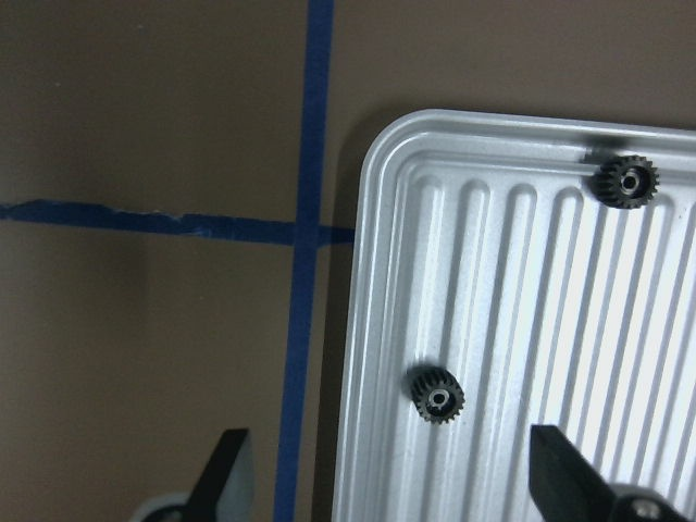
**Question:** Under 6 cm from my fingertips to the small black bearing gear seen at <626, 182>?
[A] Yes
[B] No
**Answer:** B

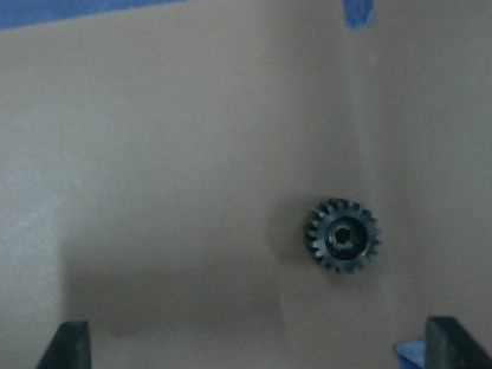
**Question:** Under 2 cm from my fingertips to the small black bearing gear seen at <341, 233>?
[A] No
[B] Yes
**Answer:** A

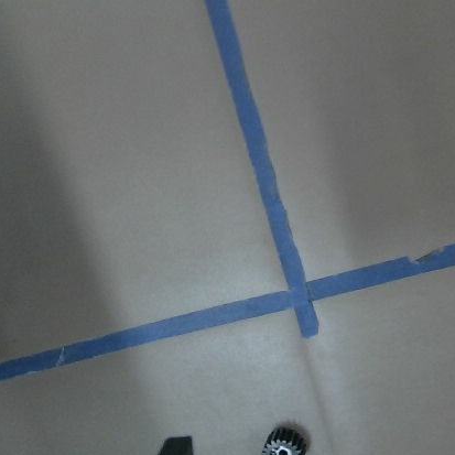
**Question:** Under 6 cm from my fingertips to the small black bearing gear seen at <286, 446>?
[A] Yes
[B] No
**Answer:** B

